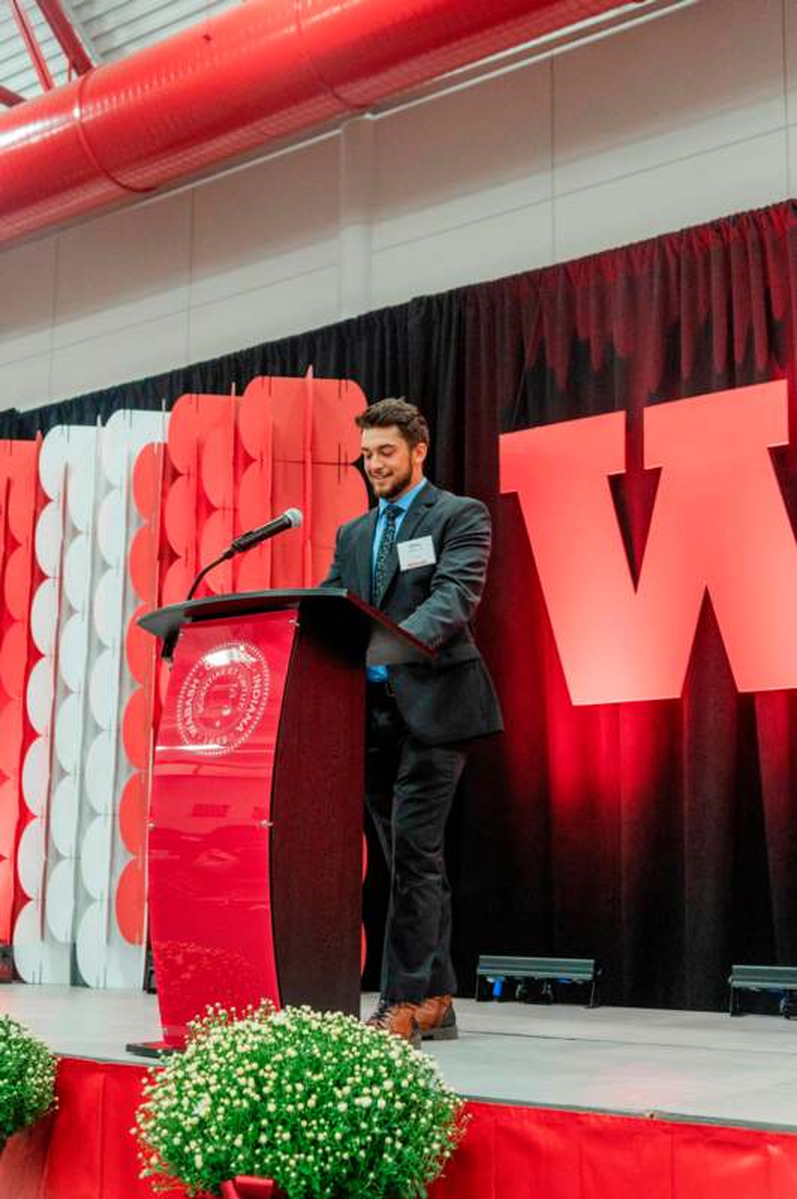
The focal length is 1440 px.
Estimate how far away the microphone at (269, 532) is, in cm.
262.9
